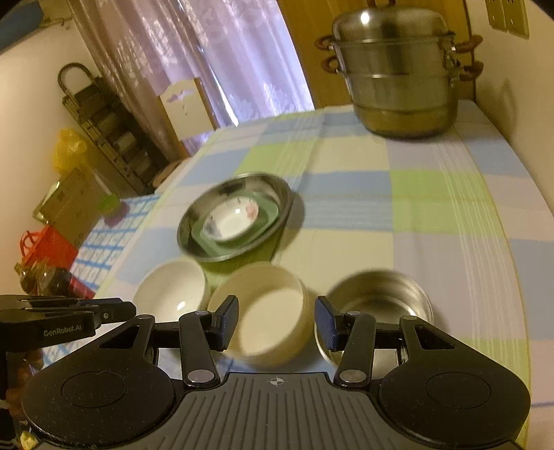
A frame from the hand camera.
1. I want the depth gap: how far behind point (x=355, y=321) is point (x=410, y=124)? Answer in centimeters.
approx. 34.3cm
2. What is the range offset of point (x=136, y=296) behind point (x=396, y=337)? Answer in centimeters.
approx. 25.0cm
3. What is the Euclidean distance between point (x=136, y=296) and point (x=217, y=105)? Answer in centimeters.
approx. 167.3cm
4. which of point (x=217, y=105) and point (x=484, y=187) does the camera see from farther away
point (x=217, y=105)
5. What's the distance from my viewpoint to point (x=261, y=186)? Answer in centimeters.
approx. 47.8cm
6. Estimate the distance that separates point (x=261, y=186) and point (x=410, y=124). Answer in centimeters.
approx. 32.7cm
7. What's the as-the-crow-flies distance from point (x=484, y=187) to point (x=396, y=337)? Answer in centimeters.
approx. 40.5cm
